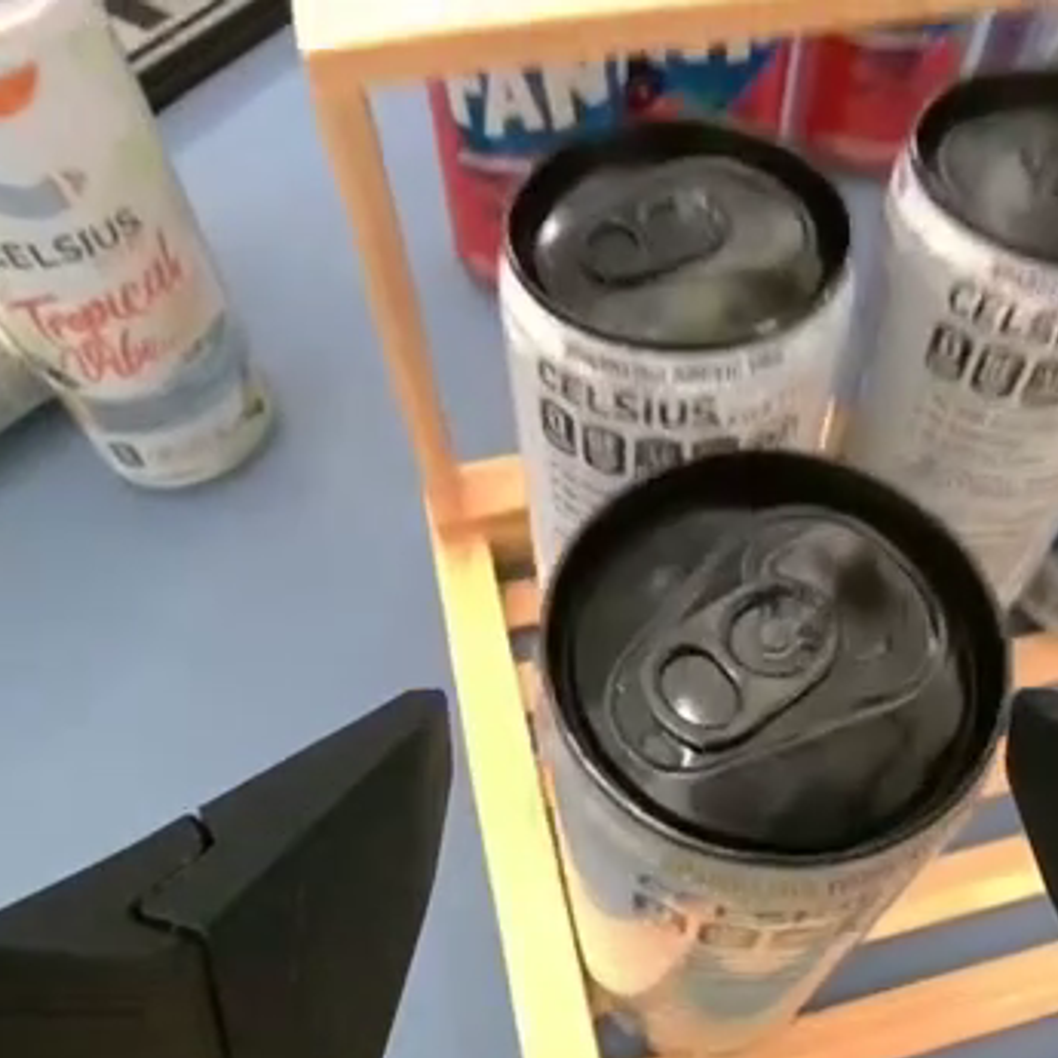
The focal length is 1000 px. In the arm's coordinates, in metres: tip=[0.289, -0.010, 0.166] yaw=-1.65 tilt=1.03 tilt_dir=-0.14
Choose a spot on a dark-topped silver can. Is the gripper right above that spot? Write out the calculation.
Dark-topped silver can: pixel (774, 654)
Going straight down, the gripper lands at: (729, 735)
Gap right in the image ~ 0.004 m
Gap up in the image ~ 0.006 m
Image right, in the arm's axes = (cos(yaw), sin(yaw)) = (cos(-1.65), sin(-1.65)) = (-0.079, -0.997)
Image up, in the arm's axes = (-sin(yaw), cos(yaw)) = (0.997, -0.079)
Move = gap right * image right + gap up * image up = 0.004 * (-0.079, -0.997) + 0.006 * (0.997, -0.079) = (0.006, -0.004) m
New position = tip + move = (0.289, -0.010) + (0.006, -0.004) = (0.295, -0.014) m
Length of the move = sqrt(0.006**2 + (-0.004)**2) = 0.007 m
Lined up (within 0.02 m)? 0.007 < 0.02, so yes
